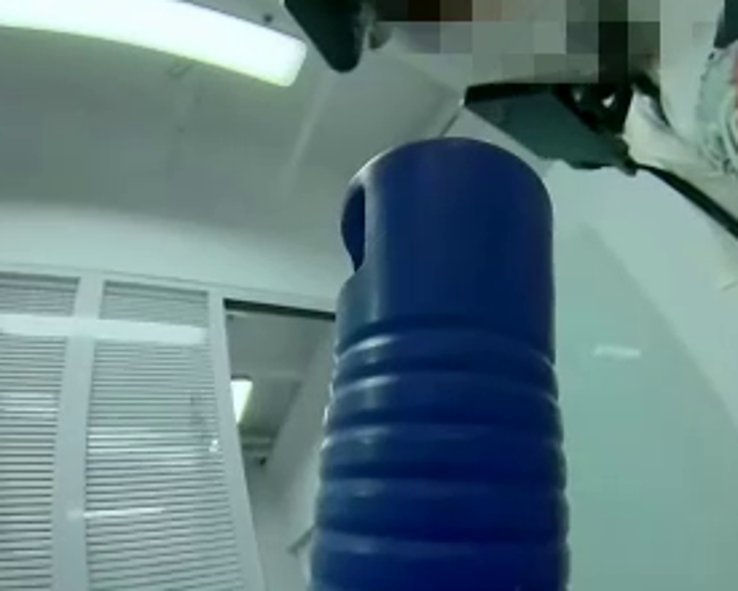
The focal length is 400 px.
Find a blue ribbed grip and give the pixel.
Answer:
(436, 511)

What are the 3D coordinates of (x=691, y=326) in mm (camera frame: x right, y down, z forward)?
(1029, 49, 1088)

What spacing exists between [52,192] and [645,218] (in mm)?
2354

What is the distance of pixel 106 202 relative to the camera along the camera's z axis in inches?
66.16

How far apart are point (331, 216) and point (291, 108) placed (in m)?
0.818

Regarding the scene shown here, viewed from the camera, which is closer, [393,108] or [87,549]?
[87,549]

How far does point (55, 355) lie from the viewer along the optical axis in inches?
44.48

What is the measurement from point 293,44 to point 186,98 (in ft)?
3.801

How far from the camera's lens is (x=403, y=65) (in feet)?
8.436

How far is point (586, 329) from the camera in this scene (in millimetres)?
1347

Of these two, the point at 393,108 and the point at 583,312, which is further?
the point at 393,108

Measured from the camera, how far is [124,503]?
92.4 cm

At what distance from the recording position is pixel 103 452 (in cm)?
99.5

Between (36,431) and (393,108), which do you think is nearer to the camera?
(36,431)

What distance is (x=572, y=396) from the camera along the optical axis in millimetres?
1304

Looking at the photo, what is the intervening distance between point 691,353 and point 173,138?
105.08 inches

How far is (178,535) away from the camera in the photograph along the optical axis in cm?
92.5

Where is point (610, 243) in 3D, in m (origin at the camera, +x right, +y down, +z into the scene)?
(0.872, -0.226, 1.369)
